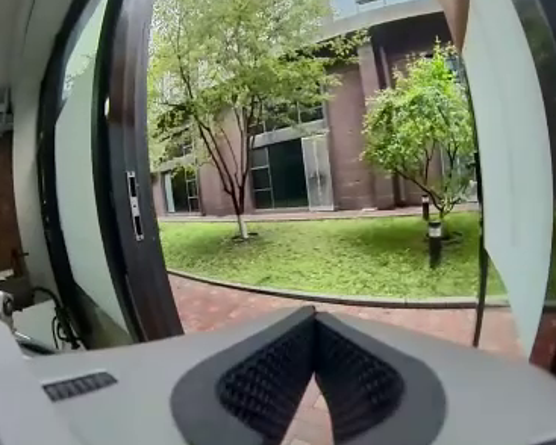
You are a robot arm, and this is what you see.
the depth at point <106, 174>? about 0.45 meters
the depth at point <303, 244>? about 3.98 meters
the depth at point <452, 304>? about 1.46 meters
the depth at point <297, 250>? about 3.69 meters
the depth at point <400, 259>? about 2.56 meters
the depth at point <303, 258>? about 3.32 meters
